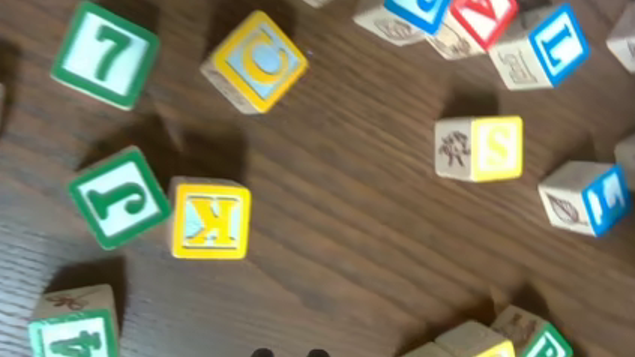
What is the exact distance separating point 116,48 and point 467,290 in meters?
0.226

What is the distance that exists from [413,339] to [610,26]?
0.719ft

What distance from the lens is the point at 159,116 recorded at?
21.2 centimetres

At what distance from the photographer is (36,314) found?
18.0 cm

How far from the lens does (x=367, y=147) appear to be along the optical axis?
0.829 ft

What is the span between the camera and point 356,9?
0.241 m

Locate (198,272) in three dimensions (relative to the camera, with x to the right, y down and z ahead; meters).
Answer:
(-0.056, 0.045, 0.227)

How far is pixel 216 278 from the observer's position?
230 millimetres

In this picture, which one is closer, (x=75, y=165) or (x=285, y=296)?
(x=75, y=165)

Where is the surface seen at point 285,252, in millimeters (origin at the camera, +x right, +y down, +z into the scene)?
(-16, 37, 242)

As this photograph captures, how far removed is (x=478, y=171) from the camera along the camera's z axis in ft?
0.795

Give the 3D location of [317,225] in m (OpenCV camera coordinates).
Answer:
(0.000, 0.024, 0.247)

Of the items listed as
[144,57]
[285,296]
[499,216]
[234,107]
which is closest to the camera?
[144,57]

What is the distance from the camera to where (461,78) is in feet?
0.883

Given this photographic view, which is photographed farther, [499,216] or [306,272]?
[499,216]

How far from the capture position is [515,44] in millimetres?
253

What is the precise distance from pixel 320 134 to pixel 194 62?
6.9 cm

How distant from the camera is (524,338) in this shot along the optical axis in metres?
0.276

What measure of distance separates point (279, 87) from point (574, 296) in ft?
0.803

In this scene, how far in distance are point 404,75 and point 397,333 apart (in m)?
0.141

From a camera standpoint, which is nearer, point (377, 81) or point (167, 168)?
point (167, 168)

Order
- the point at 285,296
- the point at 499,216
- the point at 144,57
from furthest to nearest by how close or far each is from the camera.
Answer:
the point at 499,216
the point at 285,296
the point at 144,57

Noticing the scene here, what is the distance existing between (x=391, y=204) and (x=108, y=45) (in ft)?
0.514
